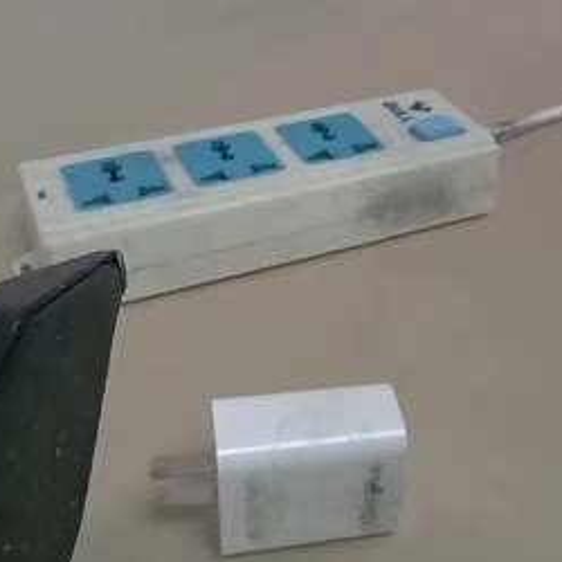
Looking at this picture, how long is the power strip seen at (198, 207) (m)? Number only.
0.166

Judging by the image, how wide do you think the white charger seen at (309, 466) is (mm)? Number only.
35

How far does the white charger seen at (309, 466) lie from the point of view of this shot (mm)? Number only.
202

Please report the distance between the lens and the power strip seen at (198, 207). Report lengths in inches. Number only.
11.3

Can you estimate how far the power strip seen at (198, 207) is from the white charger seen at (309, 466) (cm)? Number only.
11.1

